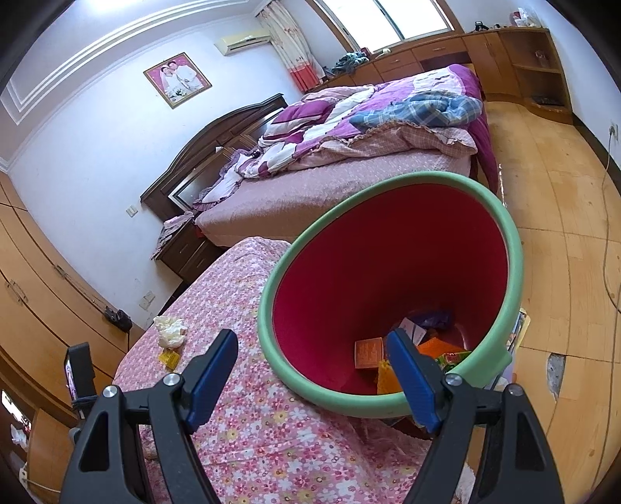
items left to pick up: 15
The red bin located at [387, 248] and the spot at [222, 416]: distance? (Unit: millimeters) about 284 mm
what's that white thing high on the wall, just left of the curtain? it's a wall-mounted air conditioner.
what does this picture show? a robot-style gripper in a bedroom, in front of a red and green bin with a few things inside and an unmade bed behind it.
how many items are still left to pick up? 15 items
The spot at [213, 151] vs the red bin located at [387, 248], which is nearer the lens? the red bin located at [387, 248]
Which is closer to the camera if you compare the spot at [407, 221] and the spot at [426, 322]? the spot at [407, 221]
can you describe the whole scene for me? it's a bedroom seen at a tilt, with a messy bed under a window and wooden furniture along the walls. in front there's a bin with a red inside and a green rim, holding a few small items, next to a surface covered in pink floral cloth. two dark gripper fingers with blue pads reach in from the bottom.
